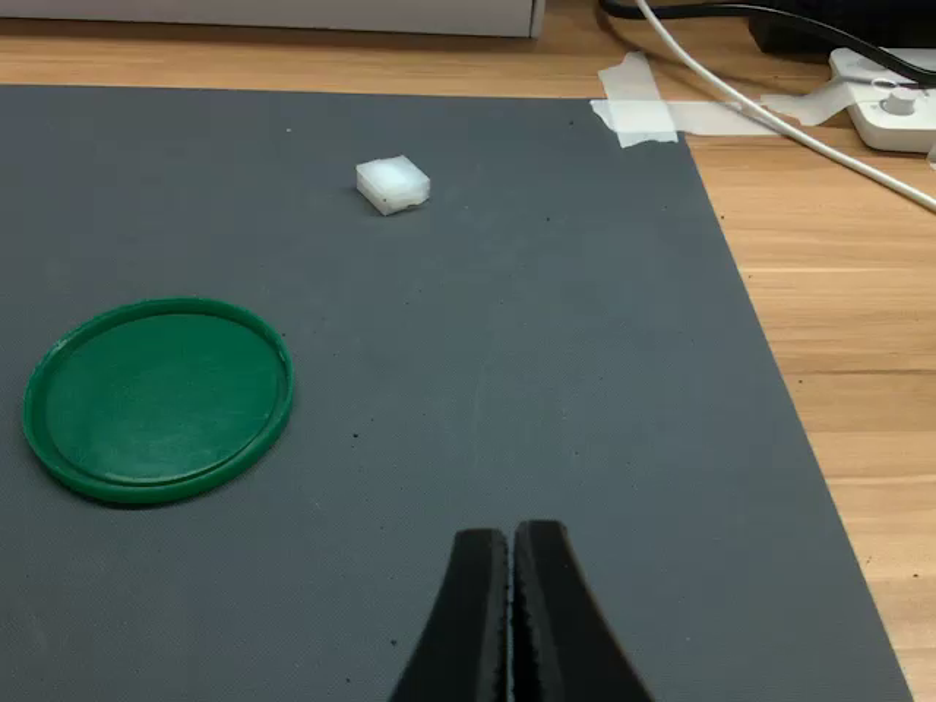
Input: Before I pick it up, is the white terminal near (392, 182) wider than 4.8 cm? True or false?
Output: false
Input: I'm wondering how far the green lid near (158, 397) is from the white power strip near (892, 100). In cm, please.
Output: 36.4 cm
